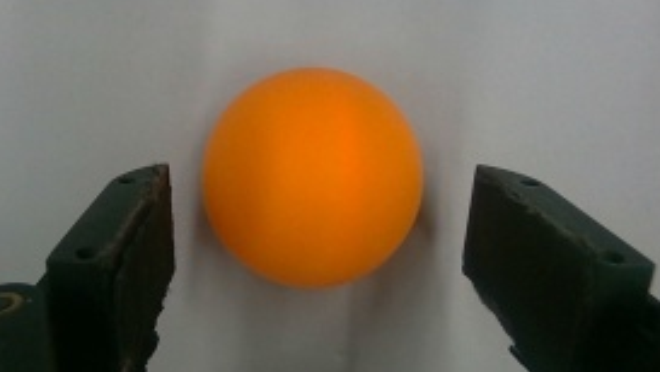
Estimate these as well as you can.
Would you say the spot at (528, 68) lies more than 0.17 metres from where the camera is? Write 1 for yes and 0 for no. 0
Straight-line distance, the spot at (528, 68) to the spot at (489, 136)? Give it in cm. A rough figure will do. 2 centimetres.
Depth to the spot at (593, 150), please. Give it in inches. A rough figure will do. 5 inches.
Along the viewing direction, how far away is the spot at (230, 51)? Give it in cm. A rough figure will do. 12 centimetres.
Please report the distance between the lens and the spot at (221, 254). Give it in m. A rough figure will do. 0.12 metres.
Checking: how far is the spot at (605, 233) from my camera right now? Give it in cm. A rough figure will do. 8 centimetres.
